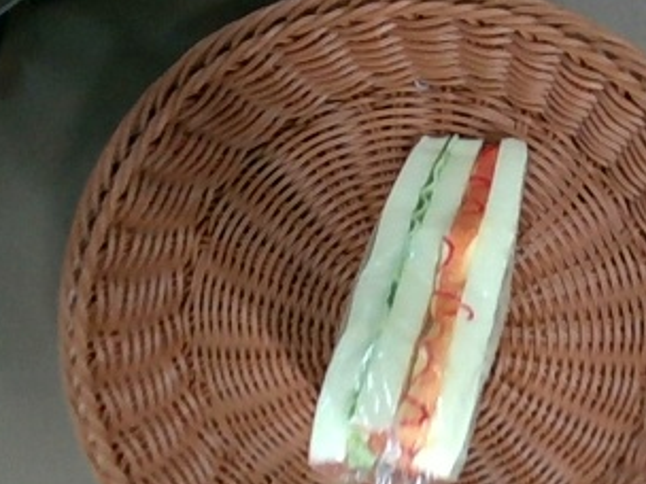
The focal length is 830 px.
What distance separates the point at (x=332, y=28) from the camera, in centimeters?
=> Depth: 33 cm.
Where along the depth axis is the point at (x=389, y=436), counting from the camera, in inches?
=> It's roughly 10 in from the lens.
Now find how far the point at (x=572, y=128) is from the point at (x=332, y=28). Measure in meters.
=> roughly 0.11 m
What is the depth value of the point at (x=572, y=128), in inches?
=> Somewhere near 13 in.
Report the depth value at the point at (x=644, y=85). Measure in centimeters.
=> It's roughly 30 cm from the lens.
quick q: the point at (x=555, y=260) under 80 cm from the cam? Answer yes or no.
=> Yes.
